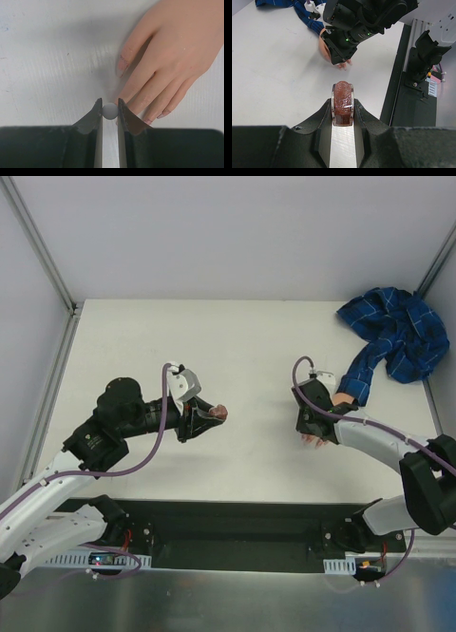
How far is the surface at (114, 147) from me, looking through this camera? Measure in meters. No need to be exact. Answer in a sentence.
The camera is 0.20 m from the surface at (114, 147).
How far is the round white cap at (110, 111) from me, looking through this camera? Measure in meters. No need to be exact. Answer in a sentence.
The camera is 0.13 m from the round white cap at (110, 111).
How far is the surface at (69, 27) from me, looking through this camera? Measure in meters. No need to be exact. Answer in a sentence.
The camera is 0.16 m from the surface at (69, 27).
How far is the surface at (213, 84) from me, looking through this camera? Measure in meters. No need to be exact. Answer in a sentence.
The camera is 0.17 m from the surface at (213, 84).
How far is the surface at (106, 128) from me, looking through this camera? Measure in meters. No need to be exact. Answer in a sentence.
The camera is 0.19 m from the surface at (106, 128).
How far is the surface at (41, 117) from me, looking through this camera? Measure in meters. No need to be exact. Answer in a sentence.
The camera is 0.19 m from the surface at (41, 117).
